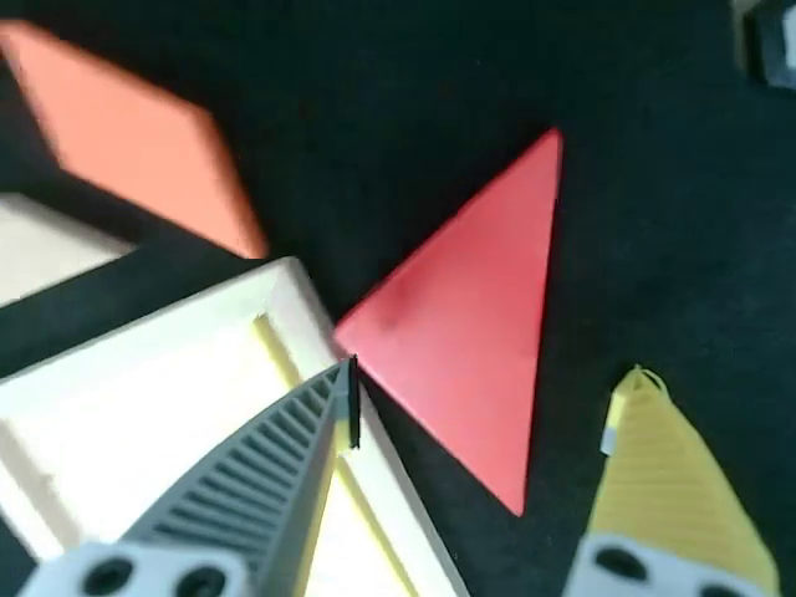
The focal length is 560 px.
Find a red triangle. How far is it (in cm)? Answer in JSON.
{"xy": [445, 335], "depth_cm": 14.1}
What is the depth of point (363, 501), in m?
0.16
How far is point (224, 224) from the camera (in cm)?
13.3
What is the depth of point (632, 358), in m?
0.14
